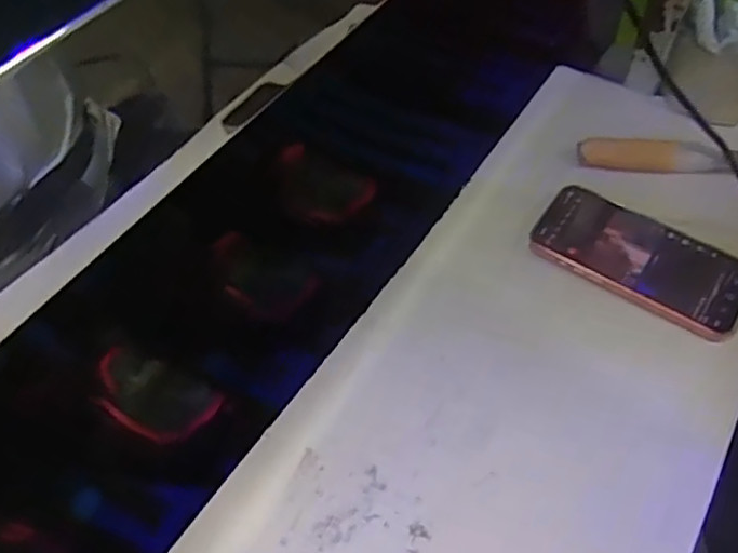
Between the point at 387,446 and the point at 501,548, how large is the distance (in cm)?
9.7

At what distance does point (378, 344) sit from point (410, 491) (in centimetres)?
11.2

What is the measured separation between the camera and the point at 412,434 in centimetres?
46.9

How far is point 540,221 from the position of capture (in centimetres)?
57.9

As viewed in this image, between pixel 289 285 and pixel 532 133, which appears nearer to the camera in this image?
pixel 289 285

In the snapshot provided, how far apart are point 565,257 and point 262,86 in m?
0.368

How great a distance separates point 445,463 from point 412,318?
0.115 m

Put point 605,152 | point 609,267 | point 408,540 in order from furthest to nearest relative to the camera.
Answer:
point 605,152, point 609,267, point 408,540

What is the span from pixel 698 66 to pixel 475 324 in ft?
1.190

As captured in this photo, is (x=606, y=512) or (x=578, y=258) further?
(x=578, y=258)

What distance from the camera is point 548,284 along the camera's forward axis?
546mm

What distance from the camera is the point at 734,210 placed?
59.8 centimetres

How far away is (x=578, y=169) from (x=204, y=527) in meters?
0.434

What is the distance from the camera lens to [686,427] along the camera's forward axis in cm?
46.8

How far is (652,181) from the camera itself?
2.055ft

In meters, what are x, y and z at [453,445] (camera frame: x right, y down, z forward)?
(0.057, 0.115, 0.466)

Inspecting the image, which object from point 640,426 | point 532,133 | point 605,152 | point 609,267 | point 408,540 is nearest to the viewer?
point 408,540

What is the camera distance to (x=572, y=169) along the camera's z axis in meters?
0.623

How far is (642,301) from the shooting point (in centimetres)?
52.6

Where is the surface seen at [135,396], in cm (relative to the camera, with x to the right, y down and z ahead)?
(-16.5, 8.5, 49.4)

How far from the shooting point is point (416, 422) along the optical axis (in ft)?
1.556

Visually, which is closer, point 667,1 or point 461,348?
point 461,348

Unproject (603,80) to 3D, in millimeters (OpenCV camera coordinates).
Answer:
(249, -208, 724)
